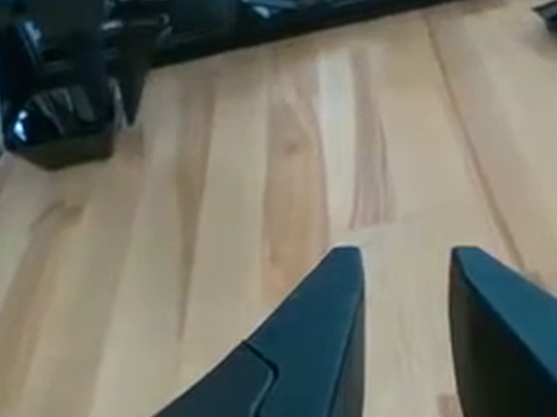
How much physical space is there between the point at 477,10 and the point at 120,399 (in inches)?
17.23

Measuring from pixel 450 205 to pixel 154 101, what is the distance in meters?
0.304

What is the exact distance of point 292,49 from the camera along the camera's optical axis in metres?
0.664

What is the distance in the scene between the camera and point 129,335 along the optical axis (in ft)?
1.438

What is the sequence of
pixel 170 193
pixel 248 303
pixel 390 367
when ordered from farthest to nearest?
pixel 170 193
pixel 248 303
pixel 390 367

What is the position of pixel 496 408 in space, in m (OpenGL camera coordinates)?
(0.024, -0.022, -0.083)

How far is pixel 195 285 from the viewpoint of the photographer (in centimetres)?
45.8

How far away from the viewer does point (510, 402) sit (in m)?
0.078

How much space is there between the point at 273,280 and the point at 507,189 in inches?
5.97

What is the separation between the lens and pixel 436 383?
0.355 meters

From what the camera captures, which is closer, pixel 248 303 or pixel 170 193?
pixel 248 303

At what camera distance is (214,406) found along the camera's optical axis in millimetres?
65

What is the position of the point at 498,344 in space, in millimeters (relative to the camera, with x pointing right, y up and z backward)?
(24, -15, -80)

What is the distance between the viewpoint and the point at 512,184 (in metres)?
0.447

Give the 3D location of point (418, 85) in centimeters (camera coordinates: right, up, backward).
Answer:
(10.8, 9.4, -56.1)

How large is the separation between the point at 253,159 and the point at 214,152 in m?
0.036

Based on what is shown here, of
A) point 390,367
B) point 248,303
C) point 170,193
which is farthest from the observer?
point 170,193

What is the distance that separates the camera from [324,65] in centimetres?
62.6

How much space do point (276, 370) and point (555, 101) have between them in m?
0.478

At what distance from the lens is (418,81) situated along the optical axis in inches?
22.33

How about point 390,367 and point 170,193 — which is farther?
point 170,193

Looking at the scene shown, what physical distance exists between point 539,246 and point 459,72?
20.2cm
